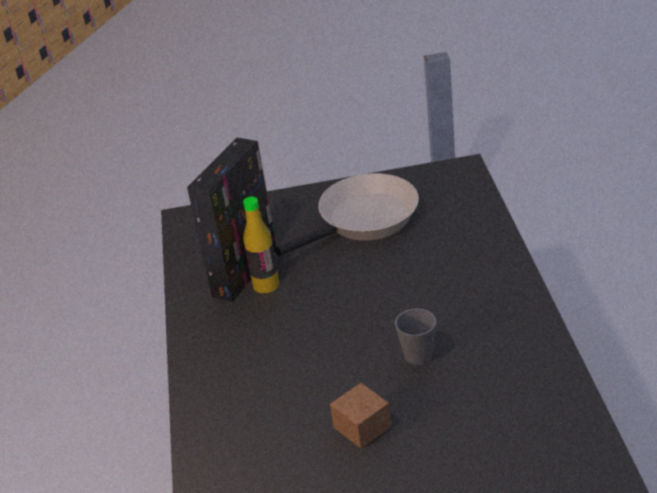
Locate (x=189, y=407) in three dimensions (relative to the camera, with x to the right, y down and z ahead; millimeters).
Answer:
(-278, 323, 2198)

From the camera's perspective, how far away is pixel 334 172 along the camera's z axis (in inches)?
160.95

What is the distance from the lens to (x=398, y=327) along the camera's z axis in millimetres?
2212

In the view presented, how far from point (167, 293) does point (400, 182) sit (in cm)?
63.2

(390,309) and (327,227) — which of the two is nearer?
(390,309)

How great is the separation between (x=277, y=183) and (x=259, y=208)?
5.269ft

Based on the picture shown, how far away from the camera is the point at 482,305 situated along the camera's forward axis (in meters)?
2.35

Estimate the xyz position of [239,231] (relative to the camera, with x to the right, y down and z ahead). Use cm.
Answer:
(-19.6, -3.3, 241.5)

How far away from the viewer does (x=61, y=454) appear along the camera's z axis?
309.0 cm

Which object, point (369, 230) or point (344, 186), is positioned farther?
point (344, 186)

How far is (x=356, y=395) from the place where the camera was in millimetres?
2081

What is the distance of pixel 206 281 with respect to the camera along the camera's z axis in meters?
2.52

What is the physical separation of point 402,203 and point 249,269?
0.43 metres

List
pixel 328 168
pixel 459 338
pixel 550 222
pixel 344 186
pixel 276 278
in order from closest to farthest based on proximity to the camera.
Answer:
pixel 459 338
pixel 276 278
pixel 344 186
pixel 550 222
pixel 328 168

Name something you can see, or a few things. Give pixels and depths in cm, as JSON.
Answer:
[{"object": "box", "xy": [228, 214], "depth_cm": 236.1}]

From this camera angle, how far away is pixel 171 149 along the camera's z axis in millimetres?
4361

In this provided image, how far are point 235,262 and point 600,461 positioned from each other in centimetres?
90.0

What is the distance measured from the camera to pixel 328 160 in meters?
4.16
